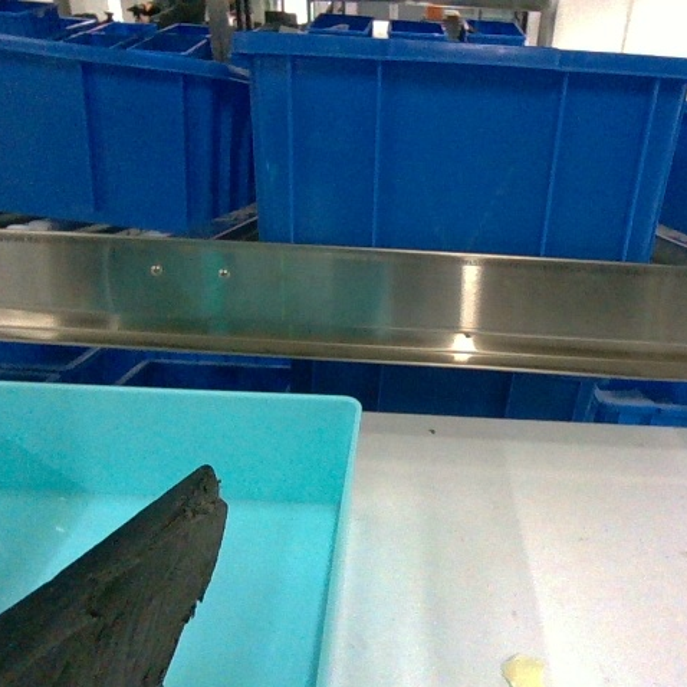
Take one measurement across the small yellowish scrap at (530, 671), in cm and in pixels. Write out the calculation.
Physical size ~ 2.8 cm
Opposite edges: (502, 671), (546, 671)
Size in pixels = 546 - 502 = 44 px
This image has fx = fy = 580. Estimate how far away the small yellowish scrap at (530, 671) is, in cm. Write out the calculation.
Distance from the camera = focal length * physical size / size in pixels = 580 * 2.8 / 44 = 36.9 cm
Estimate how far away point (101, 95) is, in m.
0.559
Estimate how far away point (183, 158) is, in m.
0.563
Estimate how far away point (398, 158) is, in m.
0.447
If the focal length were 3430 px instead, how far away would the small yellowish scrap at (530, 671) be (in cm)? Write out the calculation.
Distance from the camera = focal length * physical size / size in pixels = 3430 * 2.8 / 44 = 218.3 cm
